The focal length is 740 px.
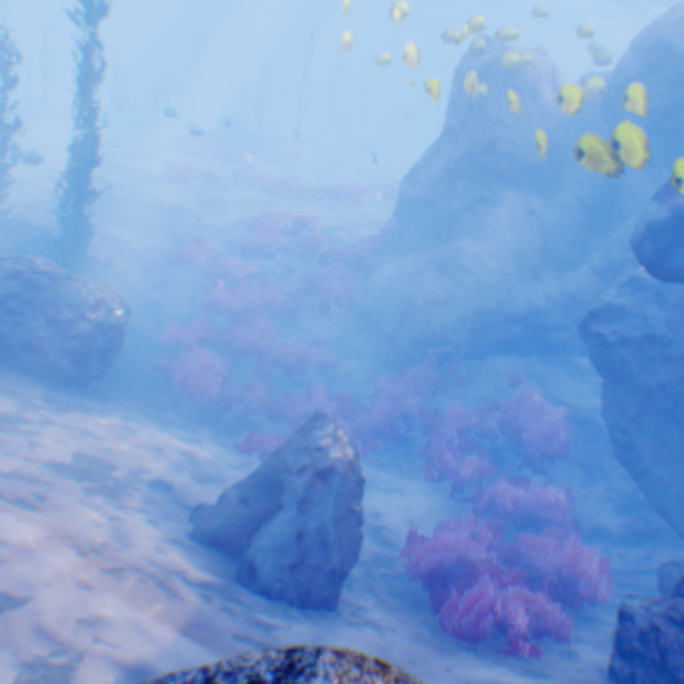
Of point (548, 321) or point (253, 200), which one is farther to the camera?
point (253, 200)

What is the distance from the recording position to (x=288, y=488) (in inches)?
370

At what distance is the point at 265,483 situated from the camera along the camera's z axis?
1035cm

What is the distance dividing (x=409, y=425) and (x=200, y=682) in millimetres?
15213

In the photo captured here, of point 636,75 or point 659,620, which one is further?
point 636,75

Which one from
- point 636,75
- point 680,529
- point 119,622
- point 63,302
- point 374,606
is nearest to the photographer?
point 119,622

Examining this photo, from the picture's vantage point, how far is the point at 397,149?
62.4m

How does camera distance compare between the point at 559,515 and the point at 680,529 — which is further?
the point at 559,515

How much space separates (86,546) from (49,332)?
749cm

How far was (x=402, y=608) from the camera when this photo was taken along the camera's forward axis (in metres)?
9.63

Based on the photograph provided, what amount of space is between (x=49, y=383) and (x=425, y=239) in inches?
448

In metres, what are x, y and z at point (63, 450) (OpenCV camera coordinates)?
(-3.53, 1.30, 10.84)

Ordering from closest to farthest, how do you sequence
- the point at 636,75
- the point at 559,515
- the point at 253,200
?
the point at 559,515 → the point at 636,75 → the point at 253,200

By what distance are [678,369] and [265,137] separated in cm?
3523

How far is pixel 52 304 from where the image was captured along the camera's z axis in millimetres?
14395

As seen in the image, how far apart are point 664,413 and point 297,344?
875cm

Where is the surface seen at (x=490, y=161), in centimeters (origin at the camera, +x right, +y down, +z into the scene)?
(393, -478, 1860)

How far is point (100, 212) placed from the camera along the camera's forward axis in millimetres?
24794

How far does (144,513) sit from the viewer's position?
9.86m

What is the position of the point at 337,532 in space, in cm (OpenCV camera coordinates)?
(4, 212, 918)

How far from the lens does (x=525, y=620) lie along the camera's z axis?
8997mm

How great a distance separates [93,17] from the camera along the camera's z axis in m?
17.4

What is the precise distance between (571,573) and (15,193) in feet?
69.1
